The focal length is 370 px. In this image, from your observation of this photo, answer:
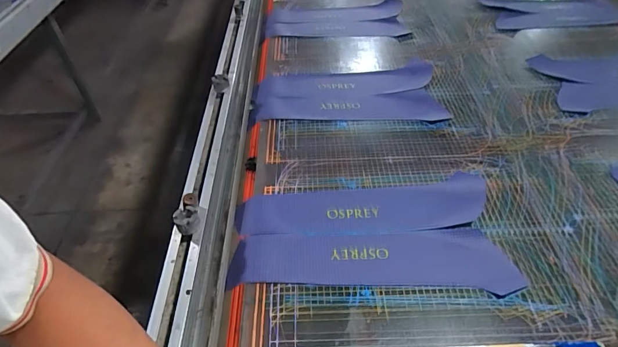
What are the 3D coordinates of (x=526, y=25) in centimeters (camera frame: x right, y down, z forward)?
(66.0, -44.8, 113.3)

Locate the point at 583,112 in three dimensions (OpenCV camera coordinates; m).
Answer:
(0.619, -0.138, 0.842)

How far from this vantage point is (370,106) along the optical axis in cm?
86.7

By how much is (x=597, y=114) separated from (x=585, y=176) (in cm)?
22.0

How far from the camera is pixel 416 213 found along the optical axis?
2.134 ft

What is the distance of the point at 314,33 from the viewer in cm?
114.6

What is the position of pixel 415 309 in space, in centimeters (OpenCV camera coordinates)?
(15.5, 19.8, 54.4)

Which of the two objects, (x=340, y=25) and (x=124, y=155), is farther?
(x=124, y=155)

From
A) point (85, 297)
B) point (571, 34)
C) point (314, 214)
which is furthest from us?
point (571, 34)

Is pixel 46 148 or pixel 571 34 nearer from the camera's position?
pixel 571 34

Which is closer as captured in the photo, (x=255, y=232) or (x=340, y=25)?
(x=255, y=232)

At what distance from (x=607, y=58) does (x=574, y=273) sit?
0.77m

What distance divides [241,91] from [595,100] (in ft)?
2.75

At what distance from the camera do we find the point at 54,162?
2000mm

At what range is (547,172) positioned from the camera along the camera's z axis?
72.1 cm

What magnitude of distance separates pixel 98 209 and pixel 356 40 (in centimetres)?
138.3

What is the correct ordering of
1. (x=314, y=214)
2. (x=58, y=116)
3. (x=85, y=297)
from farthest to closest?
(x=58, y=116)
(x=314, y=214)
(x=85, y=297)

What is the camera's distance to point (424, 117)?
836mm

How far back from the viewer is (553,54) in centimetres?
103.1

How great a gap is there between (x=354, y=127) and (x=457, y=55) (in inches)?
16.74

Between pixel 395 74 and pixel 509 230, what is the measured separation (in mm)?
495

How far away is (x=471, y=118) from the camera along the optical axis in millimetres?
840

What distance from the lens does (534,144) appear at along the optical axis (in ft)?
2.54
